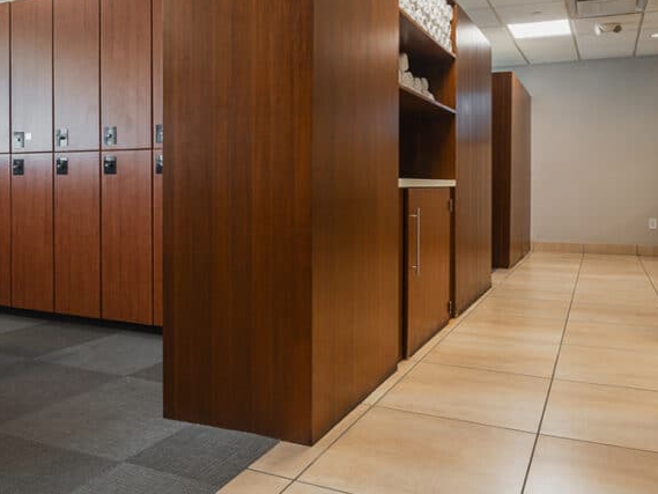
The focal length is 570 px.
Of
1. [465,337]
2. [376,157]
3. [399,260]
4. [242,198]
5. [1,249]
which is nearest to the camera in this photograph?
[242,198]

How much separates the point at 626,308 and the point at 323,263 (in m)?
3.36

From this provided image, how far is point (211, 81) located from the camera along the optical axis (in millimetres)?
2105

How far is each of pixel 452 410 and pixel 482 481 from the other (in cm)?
58

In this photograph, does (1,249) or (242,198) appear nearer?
(242,198)

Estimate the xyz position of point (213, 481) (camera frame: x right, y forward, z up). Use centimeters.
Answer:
(-37, 190, -75)

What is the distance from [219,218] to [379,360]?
1053mm

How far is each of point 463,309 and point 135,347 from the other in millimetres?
2279

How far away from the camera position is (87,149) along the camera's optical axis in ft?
13.1

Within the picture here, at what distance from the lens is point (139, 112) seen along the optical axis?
377cm

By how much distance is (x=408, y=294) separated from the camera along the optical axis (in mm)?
3070

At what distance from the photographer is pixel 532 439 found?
84.3 inches

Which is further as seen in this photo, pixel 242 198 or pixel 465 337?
pixel 465 337

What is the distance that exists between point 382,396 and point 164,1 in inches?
74.3

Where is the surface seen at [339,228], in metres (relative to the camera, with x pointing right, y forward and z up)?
(0.04, 2.18, 0.07)

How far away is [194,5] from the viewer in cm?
212

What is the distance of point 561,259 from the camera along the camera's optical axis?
7666 millimetres

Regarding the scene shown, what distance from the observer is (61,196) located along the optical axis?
4118 millimetres

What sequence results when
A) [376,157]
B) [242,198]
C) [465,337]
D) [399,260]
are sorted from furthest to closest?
[465,337]
[399,260]
[376,157]
[242,198]

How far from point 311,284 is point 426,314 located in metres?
1.56

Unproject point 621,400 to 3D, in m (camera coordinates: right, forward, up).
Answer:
(1.28, 2.50, -0.67)

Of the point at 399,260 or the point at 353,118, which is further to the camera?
the point at 399,260

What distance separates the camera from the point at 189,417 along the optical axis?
2242mm
